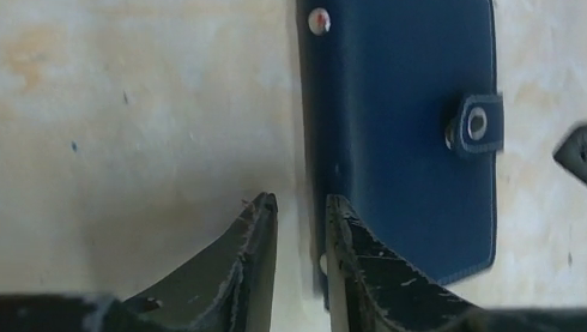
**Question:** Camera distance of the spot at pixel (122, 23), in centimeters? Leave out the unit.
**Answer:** 12.5

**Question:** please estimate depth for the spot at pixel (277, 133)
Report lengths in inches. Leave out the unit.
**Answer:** 6.1

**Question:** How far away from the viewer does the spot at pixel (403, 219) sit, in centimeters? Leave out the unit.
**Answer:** 17.0

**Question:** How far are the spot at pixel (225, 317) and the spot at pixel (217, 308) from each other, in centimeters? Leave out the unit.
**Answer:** 0.8

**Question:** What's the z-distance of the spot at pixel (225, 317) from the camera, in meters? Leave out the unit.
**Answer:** 0.087

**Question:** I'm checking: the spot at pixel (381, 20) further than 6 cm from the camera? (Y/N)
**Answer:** Y

